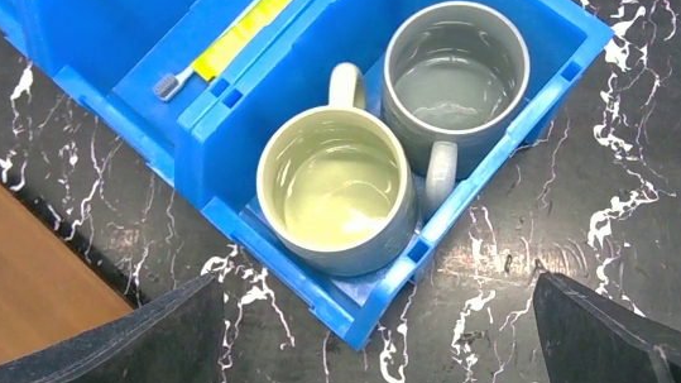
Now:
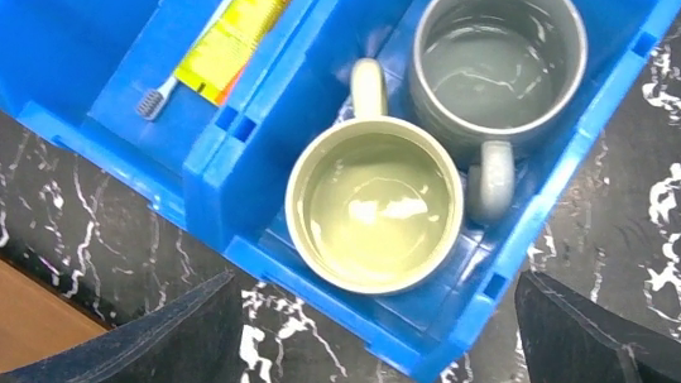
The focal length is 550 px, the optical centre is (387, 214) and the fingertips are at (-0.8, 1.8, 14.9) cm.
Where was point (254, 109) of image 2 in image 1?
[243, 83]
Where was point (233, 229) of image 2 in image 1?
[213, 191]
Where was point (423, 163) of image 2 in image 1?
[382, 157]
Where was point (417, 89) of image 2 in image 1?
[385, 93]
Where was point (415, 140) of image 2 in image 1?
[375, 131]
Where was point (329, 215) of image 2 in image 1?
[299, 196]
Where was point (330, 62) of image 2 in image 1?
[316, 62]
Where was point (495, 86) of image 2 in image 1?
[461, 108]
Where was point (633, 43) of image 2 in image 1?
[562, 69]
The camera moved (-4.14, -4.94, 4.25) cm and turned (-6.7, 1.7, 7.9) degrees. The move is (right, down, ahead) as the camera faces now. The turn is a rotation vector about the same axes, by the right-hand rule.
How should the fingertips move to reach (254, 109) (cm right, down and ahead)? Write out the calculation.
Match in image 1: (243, 83)
Lens distortion: small
With the camera's turn undone = (243, 83) rotated by (6.7, -1.7, -7.9) degrees = (198, 35)
Disparity in y = 35 - 109 = -74 px
Pixels from centre = 35 - 214 = -179 px
Depth = (focal length × move down - pixels from centre × move ahead) / disparity = (550 × (-4.94) - (-179) × 4.25) / (-74) = (-2717 - (-760.75)) / (-74) = -1956.25 / (-74) = 26.4 cm
Right of the camera = (x - centre x) × depth / focal length = (254 - 387) × 26.4 / 550 = -6.4 cm
Down from the camera = (y - centre y) × depth / focal length = (109 - 214) × 26.4 / 550 = -5.0 cm
From the fingertips = (right, down, depth) - fingertips = (-6.4, -5.0, 26.4) - (-0.8, 1.8, 14.9) = (-5.6, -6.8, 11.5) cm
Between the fingers? no
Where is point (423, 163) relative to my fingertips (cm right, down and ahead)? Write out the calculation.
Match in image 1: (382, 157)
Lens distortion: small
With the camera's turn undone = (382, 157) rotated by (6.7, -1.7, -7.9) degrees = (353, 93)
Disparity in x = 353 - 423 = -70 px
Pixels from centre = 353 - 387 = -34 px
Depth = (focal length × move right - pixels from centre × move ahead) / disparity = (550 × (-4.14) - (-34) × 4.25) / (-70) = (-2277 - (-144.5)) / (-70) = -2132.5 / (-70) = 30.5 cm
Right of the camera = (x - centre x) × depth / focal length = (423 - 387) × 30.5 / 550 = 2.0 cm
Down from the camera = (y - centre y) × depth / focal length = (163 - 214) × 30.5 / 550 = -2.8 cm
From the fingertips = (right, down, depth) - fingertips = (2.0, -2.8, 30.5) - (-0.8, 1.8, 14.9) = (2.8, -4.6, 15.6) cm
Between the fingers? no
